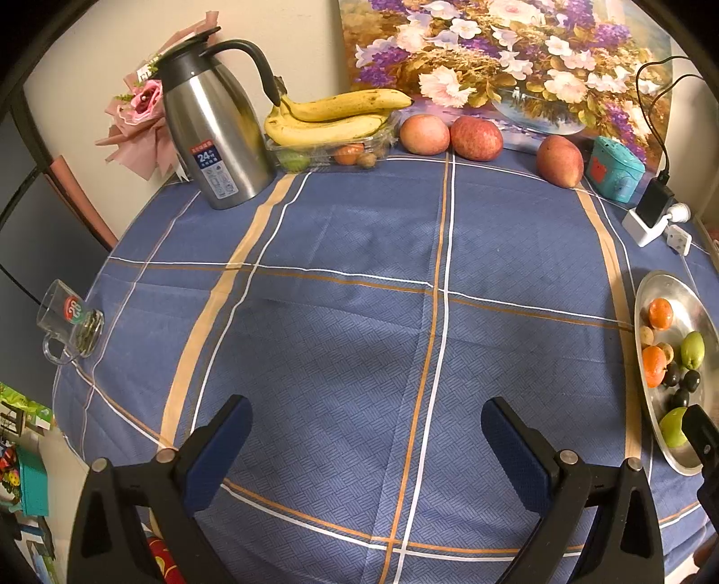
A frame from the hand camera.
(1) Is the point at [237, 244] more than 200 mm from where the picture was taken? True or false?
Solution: true
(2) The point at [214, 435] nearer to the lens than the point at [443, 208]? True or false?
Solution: true
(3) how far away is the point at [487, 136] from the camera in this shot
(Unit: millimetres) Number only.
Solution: 295
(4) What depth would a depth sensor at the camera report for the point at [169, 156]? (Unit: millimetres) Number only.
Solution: 342
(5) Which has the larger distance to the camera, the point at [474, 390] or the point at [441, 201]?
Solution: point at [441, 201]
